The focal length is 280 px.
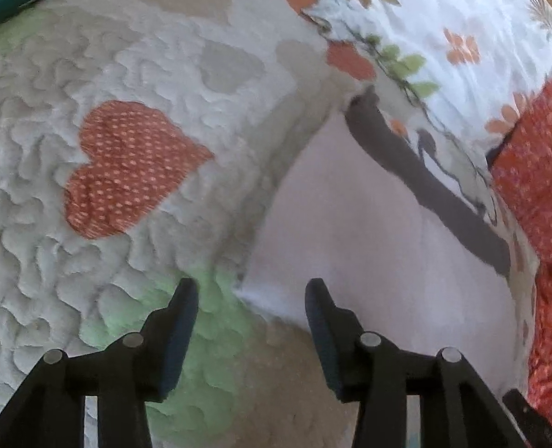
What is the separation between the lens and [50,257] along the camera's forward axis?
10.7 centimetres

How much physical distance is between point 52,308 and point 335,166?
7.92 inches

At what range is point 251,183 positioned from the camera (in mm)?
185

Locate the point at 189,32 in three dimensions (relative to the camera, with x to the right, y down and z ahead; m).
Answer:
(-0.073, -0.168, 0.197)

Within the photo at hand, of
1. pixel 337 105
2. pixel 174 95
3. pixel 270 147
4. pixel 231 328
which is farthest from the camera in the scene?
pixel 337 105

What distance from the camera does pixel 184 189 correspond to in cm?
15.5

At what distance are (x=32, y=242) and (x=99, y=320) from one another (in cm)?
5.4

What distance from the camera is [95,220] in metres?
0.125

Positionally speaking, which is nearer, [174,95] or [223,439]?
[223,439]

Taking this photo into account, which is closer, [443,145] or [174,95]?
[174,95]

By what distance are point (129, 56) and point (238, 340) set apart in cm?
20.8

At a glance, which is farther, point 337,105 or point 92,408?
point 337,105

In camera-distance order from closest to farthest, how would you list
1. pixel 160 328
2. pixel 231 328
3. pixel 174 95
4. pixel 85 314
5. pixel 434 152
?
pixel 160 328 → pixel 85 314 → pixel 231 328 → pixel 174 95 → pixel 434 152

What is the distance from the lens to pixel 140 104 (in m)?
0.159

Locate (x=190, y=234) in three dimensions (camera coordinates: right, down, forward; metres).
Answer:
(-0.047, 0.006, 0.149)

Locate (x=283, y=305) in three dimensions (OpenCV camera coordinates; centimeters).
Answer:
(0.5, 4.4, 15.0)

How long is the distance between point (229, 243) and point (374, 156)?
15.5 centimetres

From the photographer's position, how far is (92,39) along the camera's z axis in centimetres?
14.5

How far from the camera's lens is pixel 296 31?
0.280 m

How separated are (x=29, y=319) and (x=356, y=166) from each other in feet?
0.784

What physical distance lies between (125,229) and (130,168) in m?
0.038

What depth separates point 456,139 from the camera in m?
0.400

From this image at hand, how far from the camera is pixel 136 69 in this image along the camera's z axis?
162 millimetres
